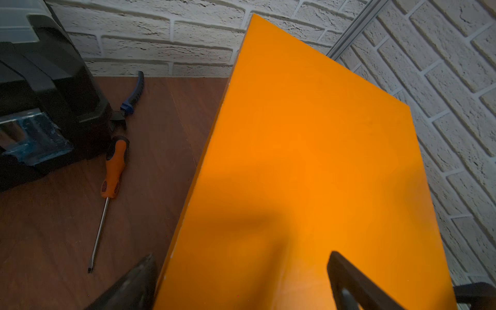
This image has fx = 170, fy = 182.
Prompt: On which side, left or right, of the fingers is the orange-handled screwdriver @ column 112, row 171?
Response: left

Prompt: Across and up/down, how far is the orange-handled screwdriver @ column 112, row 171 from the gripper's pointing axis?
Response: left by 21.4 cm and down by 5.8 cm

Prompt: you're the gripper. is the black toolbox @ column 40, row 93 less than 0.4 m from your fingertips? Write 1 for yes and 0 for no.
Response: 1

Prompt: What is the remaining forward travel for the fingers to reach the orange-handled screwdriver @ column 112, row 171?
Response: 17.9 cm

